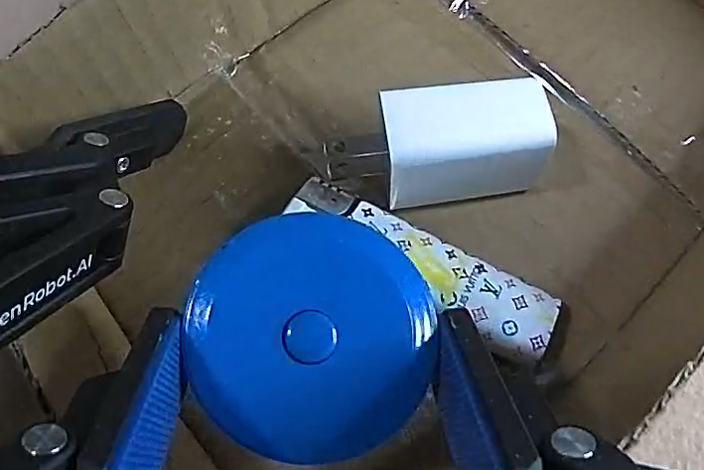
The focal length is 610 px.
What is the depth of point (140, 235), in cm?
19.5
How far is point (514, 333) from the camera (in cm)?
15.2
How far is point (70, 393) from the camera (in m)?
0.122
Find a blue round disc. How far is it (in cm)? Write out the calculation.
Position in the image: (306, 325)
Endpoints: (183, 338), (434, 338)
Size in pixels = 434 - 183 = 251 px
Physical size ~ 4.8 cm
Distance from the camera = focal length * physical size / size in pixels = 610 * 4.8 / 251 = 11.7 cm
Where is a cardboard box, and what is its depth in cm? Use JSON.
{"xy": [698, 33], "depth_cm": 20.0}
